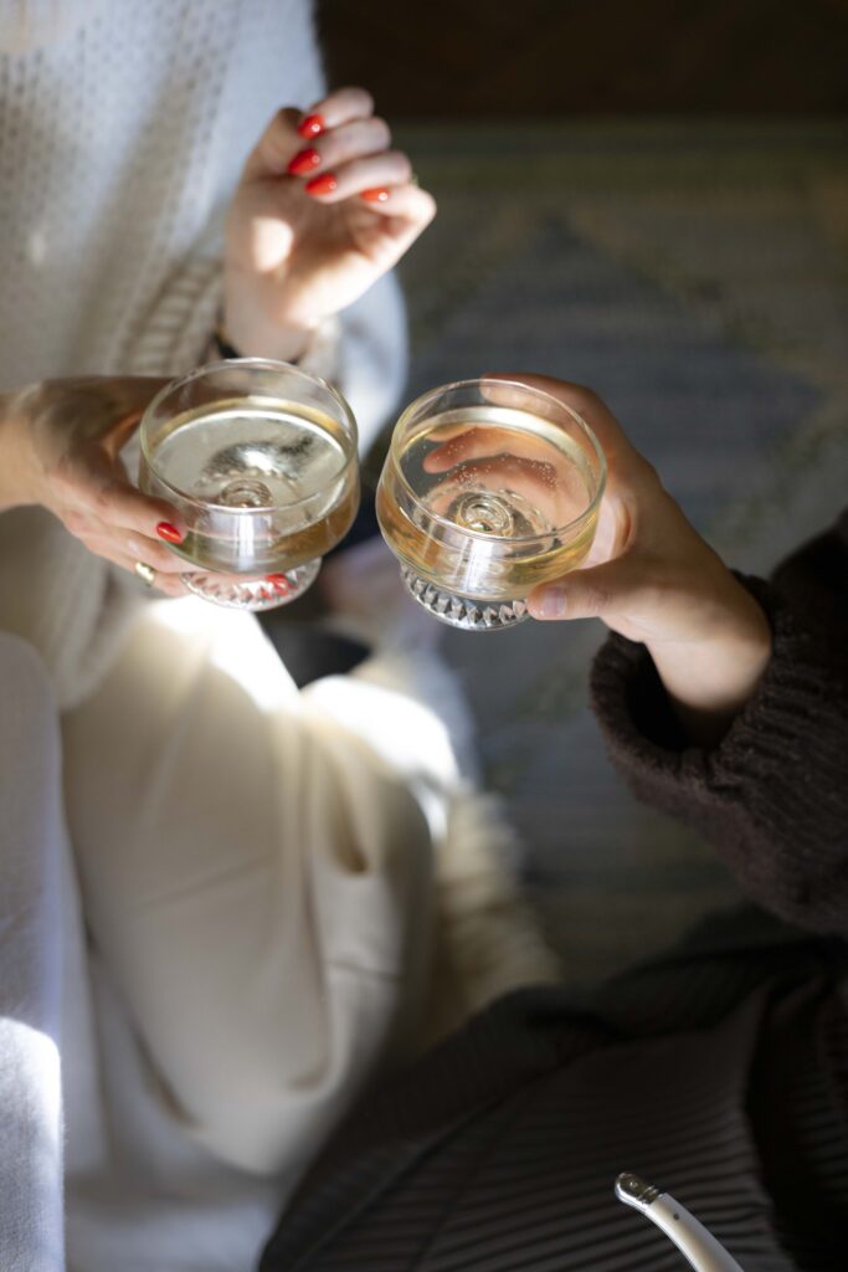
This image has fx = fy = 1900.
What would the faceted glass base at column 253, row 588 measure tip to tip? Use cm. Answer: 5.7 cm
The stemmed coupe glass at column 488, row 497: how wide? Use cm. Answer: 9.4 cm
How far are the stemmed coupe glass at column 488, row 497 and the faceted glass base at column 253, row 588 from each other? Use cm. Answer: 11.5 cm
